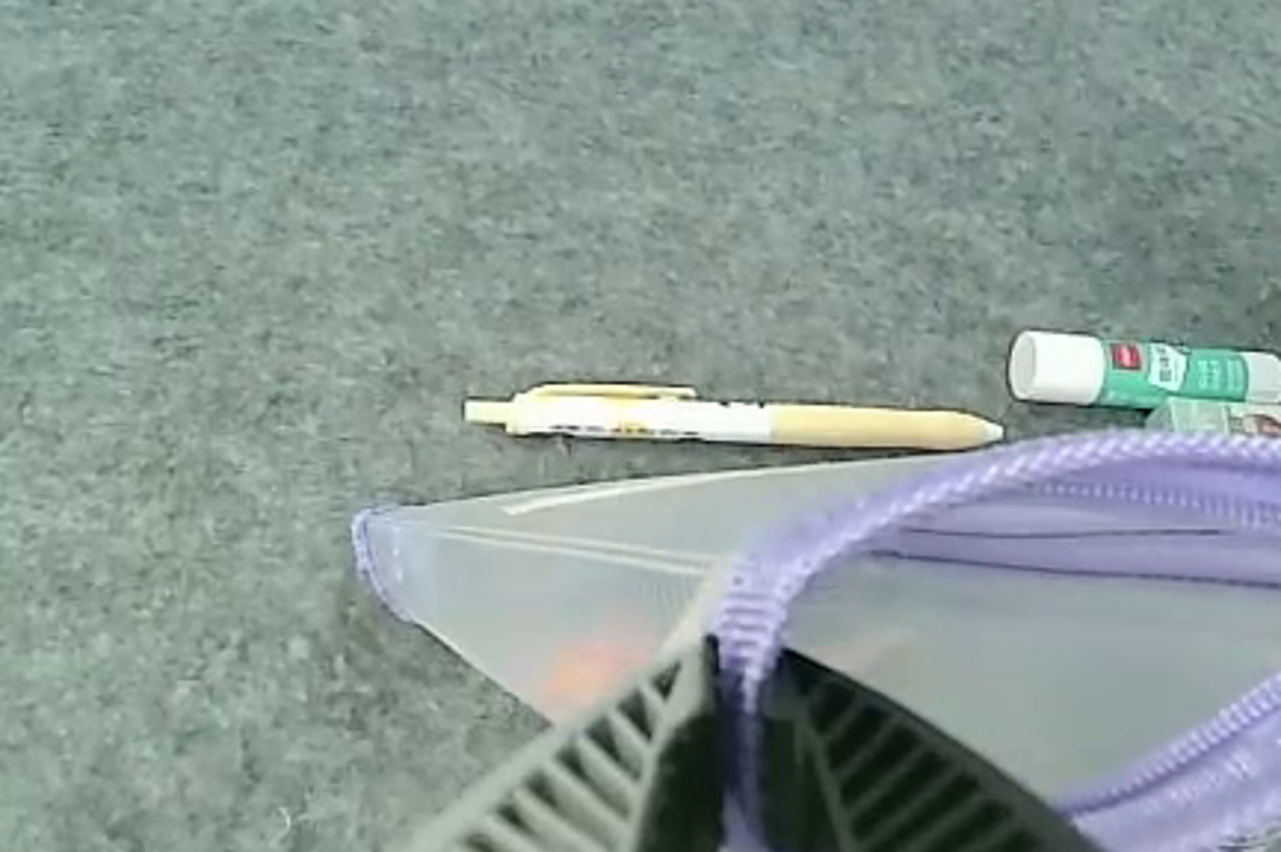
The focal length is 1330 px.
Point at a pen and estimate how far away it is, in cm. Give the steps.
Location: (566, 409)
Edge pixels: (465, 404), (1000, 428)
Size in the image = sqrt((1000 - 465)**2 + (428 - 404)**2) = 536 px
Real size ~ 14.5 cm
Depth = focal length * real size / size in the image = 1330 * 14.5 / 536 = 36.0 cm
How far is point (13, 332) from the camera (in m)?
0.317
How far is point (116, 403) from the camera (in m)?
0.315
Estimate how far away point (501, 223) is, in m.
0.368
